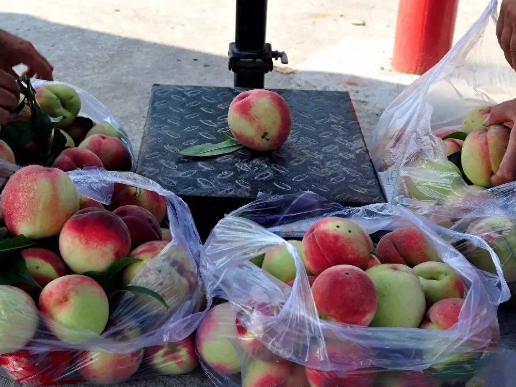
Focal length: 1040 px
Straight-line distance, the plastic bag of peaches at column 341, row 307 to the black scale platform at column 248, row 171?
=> 35 cm.
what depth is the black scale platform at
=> 139 cm.
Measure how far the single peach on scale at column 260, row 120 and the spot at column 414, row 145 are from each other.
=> 21 cm.
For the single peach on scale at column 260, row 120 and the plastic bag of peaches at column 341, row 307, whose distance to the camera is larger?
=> The single peach on scale.
